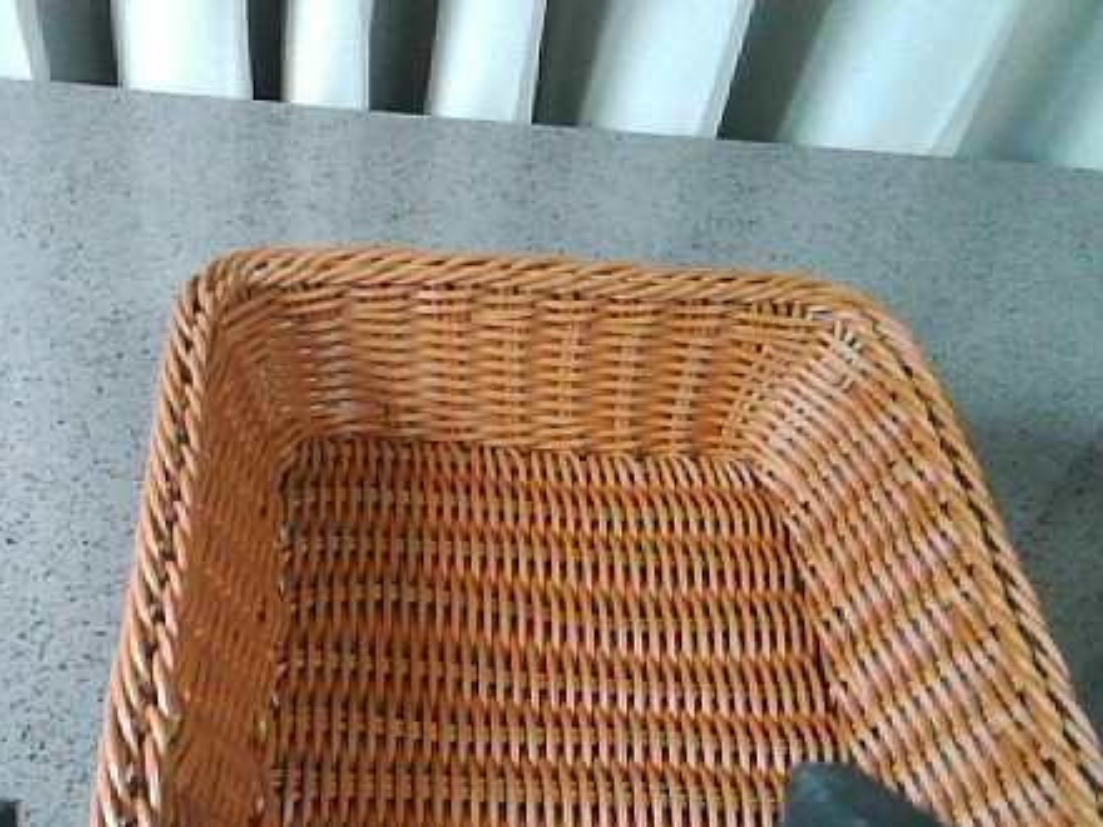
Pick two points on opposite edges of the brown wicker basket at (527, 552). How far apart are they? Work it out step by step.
Physical size ~ 24.2 cm
Edge pixels: (106, 724), (1086, 724)
Apparent size = 1086 - 106 = 980 px
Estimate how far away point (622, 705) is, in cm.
36.7
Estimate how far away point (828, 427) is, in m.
0.418
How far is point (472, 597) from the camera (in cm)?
38.9
